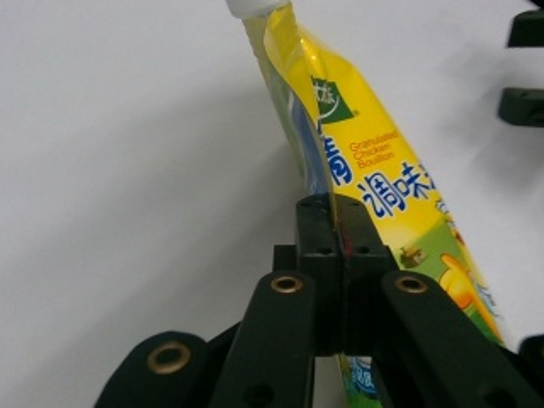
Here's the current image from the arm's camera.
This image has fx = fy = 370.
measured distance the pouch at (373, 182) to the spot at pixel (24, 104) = 17.2 centimetres.
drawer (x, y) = Not in the image.
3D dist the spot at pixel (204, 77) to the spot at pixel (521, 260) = 21.3 centimetres.
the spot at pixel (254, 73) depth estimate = 22.6 centimetres.
